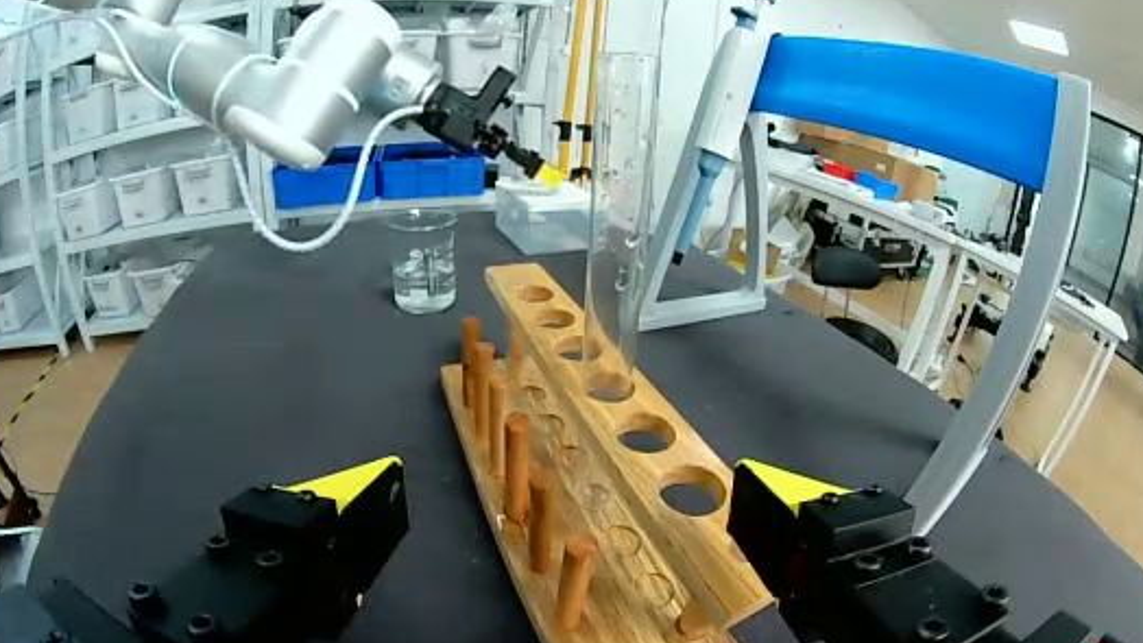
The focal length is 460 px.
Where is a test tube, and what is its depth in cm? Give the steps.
Pixel: (622, 160)
Edge pixels: (593, 225), (649, 229)
Span in the image = sqrt((649 - 593)**2 + (229 - 225)**2) = 56 px
Physical span ~ 1.9 cm
Distance = focal length * physical span / span in the image = 460 * 1.9 / 56 = 15.6 cm
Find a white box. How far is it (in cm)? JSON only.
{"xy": [206, 186], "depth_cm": 135.7}
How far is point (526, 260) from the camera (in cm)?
54.1
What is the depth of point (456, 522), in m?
0.208
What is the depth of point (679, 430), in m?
0.159
